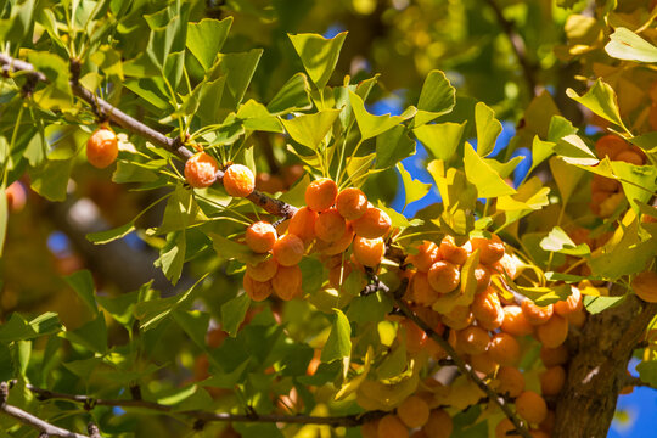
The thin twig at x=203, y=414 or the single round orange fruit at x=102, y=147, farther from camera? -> thin twig
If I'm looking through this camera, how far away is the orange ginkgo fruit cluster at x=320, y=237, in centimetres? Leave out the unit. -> 83.2
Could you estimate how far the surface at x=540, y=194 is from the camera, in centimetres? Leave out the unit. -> 87.9
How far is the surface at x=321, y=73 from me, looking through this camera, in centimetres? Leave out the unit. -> 86.0
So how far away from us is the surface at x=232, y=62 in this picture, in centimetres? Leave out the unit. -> 86.7
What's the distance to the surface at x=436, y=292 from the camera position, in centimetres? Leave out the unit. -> 88.6
